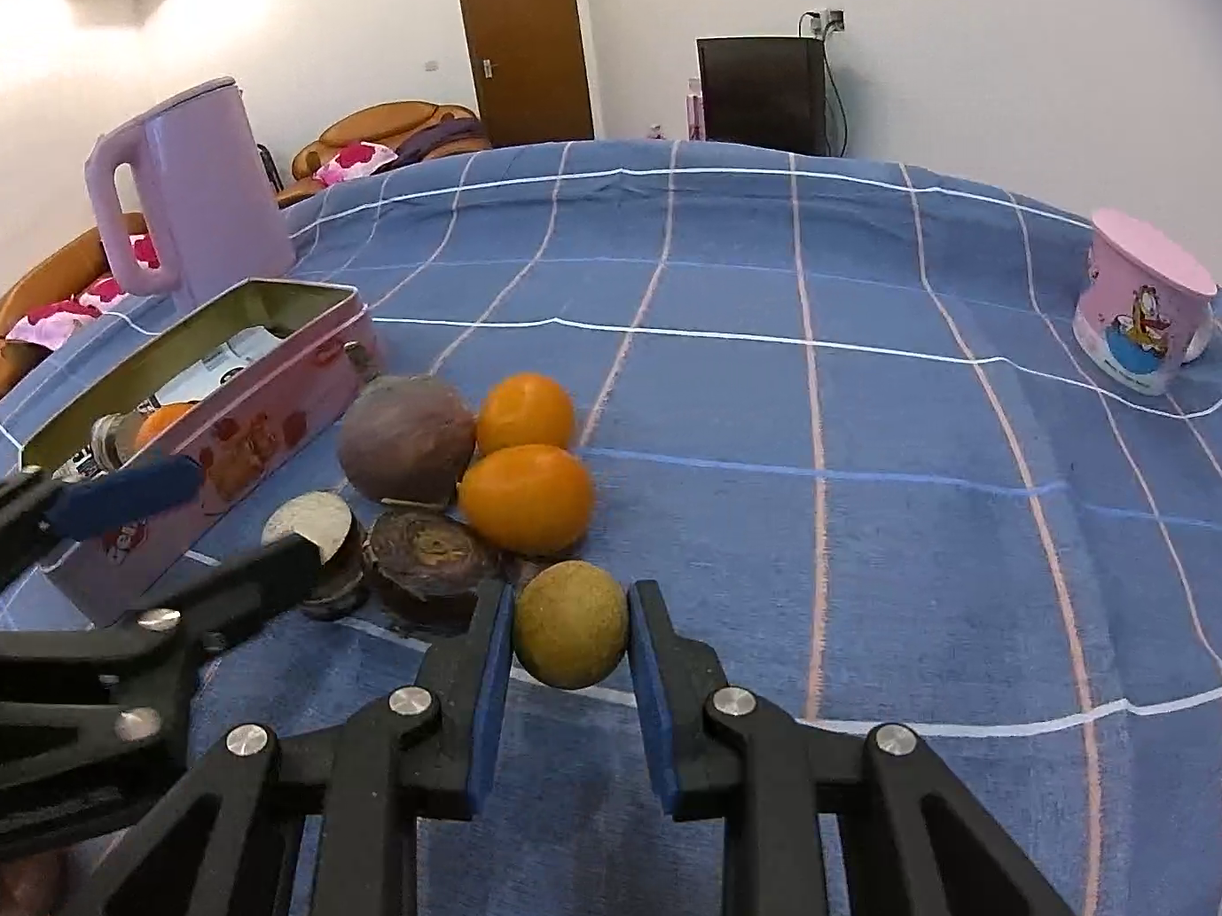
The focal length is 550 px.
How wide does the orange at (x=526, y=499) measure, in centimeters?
approximately 4.1 centimeters
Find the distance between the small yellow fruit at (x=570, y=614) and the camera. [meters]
approximately 0.109 meters
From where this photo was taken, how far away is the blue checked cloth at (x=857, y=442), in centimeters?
approximately 18.7 centimeters
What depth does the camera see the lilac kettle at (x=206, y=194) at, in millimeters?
approximately 369 millimeters
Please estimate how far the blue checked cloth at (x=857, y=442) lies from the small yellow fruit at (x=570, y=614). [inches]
approximately 5.5 inches
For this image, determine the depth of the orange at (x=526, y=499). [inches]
approximately 6.2 inches
